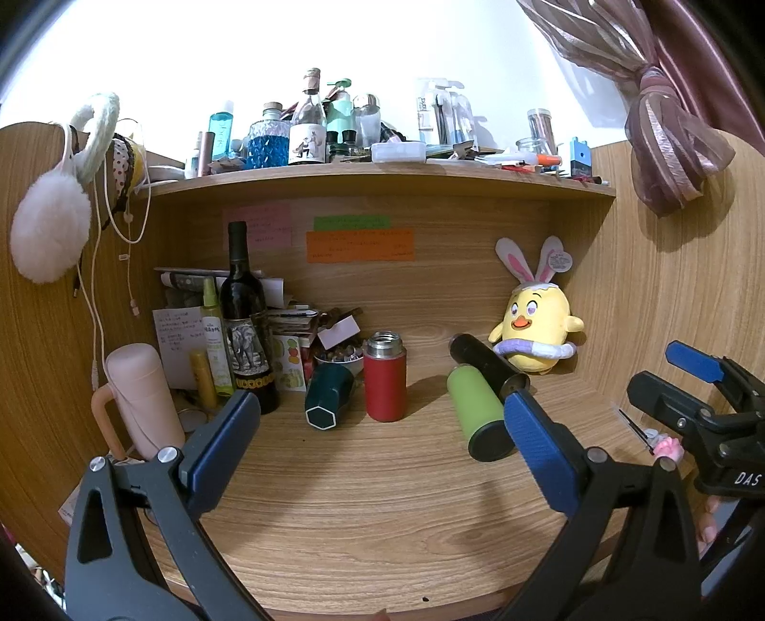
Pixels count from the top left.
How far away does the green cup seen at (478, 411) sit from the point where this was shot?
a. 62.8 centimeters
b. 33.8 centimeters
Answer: b. 33.8 centimeters
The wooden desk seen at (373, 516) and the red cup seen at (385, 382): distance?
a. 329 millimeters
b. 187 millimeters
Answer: b. 187 millimeters
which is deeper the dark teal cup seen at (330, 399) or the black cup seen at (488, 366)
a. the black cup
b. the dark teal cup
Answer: a. the black cup
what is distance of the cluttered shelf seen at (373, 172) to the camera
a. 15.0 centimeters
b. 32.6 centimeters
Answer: b. 32.6 centimeters
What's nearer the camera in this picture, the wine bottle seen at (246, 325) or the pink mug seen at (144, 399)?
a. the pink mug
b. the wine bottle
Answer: a. the pink mug
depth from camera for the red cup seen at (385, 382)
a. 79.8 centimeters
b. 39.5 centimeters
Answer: b. 39.5 centimeters
